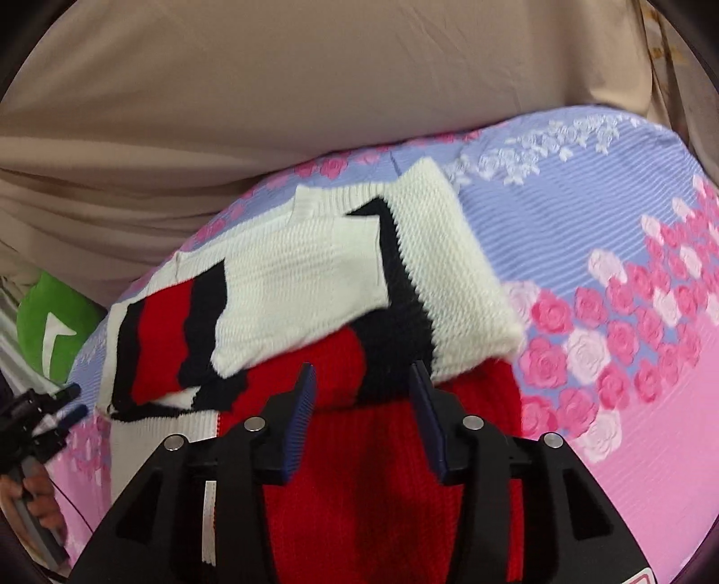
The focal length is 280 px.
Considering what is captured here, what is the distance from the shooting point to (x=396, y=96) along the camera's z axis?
24.7 centimetres

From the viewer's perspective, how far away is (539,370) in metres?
0.145

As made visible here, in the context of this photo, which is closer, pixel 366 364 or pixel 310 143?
pixel 366 364

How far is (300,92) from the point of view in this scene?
0.740 feet

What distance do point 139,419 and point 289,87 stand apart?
1.304 ft

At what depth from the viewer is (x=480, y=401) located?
0.444 feet

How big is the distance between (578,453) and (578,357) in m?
0.062

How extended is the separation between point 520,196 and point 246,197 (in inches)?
13.19

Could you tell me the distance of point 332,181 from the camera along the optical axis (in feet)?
1.001

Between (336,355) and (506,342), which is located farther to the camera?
(336,355)

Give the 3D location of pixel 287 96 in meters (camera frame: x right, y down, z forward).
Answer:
(-0.077, -0.214, 0.226)

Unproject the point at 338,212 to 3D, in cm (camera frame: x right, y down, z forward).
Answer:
(-2.1, -8.3, 25.1)

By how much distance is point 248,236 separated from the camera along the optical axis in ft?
0.925

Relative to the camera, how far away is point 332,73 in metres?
0.211

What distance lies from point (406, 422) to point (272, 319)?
5.05 inches

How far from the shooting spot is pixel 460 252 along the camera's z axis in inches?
7.21

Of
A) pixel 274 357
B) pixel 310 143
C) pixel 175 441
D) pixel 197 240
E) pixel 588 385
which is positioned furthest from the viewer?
pixel 197 240
